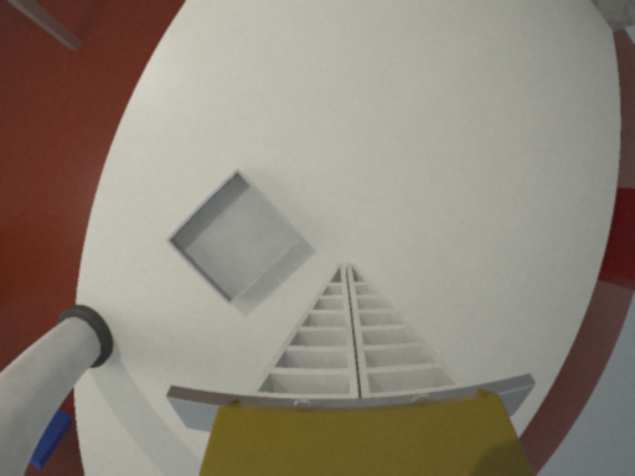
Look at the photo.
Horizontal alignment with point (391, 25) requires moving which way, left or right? right
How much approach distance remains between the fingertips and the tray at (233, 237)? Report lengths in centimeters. 14.7
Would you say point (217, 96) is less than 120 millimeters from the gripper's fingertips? no
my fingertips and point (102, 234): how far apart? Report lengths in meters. 0.310
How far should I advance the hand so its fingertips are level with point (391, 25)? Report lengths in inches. 10.9
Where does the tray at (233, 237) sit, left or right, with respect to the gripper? left
